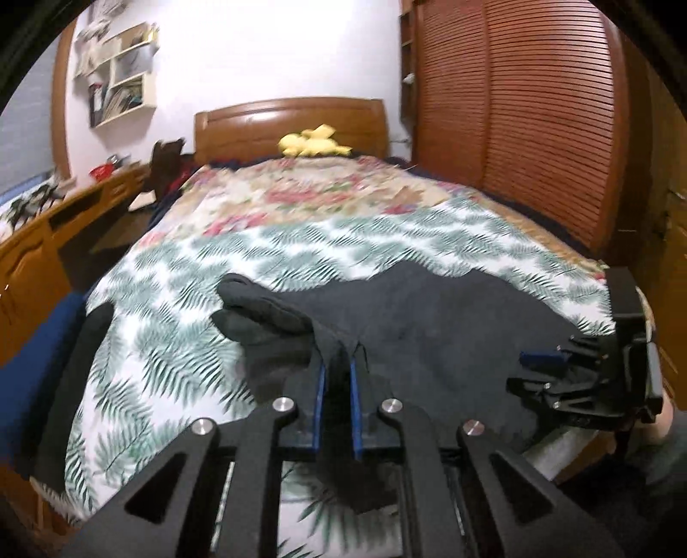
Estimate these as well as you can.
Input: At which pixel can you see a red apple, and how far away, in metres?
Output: I don't see a red apple.
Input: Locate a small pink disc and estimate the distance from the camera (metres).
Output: I don't see the small pink disc anywhere in the frame.
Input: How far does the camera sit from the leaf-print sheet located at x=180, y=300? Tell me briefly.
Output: 0.44 m from the camera.
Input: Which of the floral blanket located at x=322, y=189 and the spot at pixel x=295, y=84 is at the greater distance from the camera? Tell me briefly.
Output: The spot at pixel x=295, y=84, I'd say.
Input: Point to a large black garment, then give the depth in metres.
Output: x=430, y=322, 0.30 m
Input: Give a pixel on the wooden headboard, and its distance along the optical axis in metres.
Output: x=292, y=120, 1.63 m
